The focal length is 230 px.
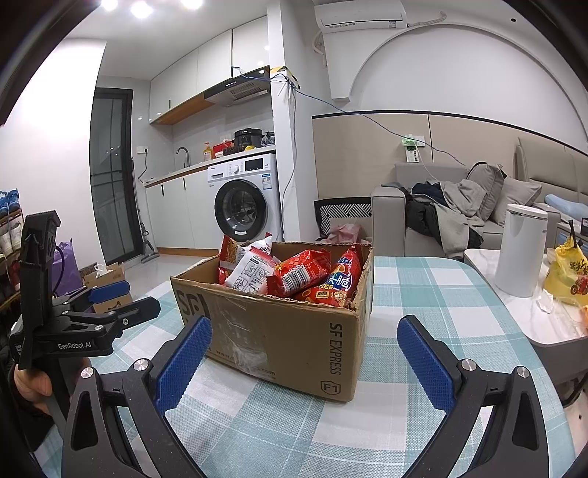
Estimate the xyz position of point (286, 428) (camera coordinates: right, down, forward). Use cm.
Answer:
(-1.7, 16.0, 16.1)

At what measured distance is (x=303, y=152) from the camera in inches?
71.73

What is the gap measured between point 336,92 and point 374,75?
1.544 ft

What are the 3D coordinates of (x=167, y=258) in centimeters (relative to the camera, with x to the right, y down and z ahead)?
(-170.7, 5.1, 243.2)

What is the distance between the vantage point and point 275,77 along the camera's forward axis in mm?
1438

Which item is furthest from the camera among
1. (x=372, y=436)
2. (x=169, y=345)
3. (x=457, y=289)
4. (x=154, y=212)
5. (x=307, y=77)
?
(x=154, y=212)

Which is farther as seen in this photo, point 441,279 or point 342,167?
point 342,167

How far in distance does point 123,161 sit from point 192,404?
10.148ft

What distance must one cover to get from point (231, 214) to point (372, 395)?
76.91 inches

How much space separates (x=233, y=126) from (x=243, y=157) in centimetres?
75.2

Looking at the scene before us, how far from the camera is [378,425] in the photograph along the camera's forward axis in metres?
0.153

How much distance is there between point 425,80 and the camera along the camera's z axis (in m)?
1.543

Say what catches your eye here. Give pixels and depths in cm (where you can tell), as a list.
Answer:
- packets [294, 272]: 22.9 cm
- box [287, 324]: 17.3 cm
- white kettle [522, 250]
- yellow bag [566, 276]

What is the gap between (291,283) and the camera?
0.226 meters

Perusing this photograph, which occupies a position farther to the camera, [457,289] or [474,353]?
[457,289]

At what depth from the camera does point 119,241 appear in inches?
83.24

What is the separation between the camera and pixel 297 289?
231 millimetres

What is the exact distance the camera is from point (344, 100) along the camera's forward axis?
1876 millimetres
